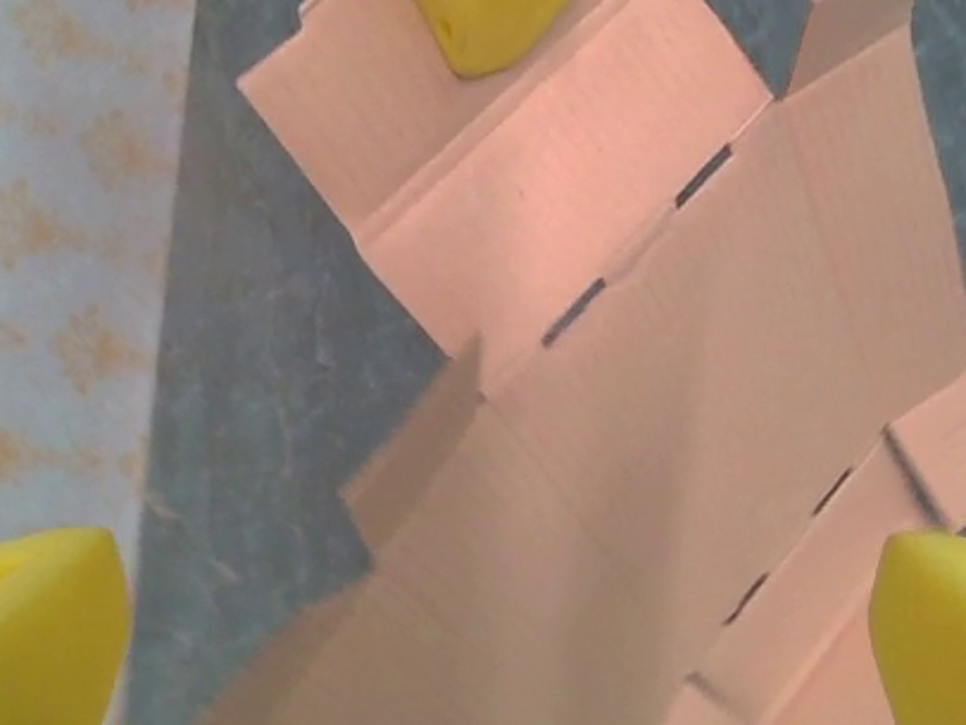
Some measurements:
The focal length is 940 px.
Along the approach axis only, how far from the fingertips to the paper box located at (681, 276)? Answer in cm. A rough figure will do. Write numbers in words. Twelve centimetres
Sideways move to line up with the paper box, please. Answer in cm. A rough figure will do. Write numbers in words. Four centimetres right
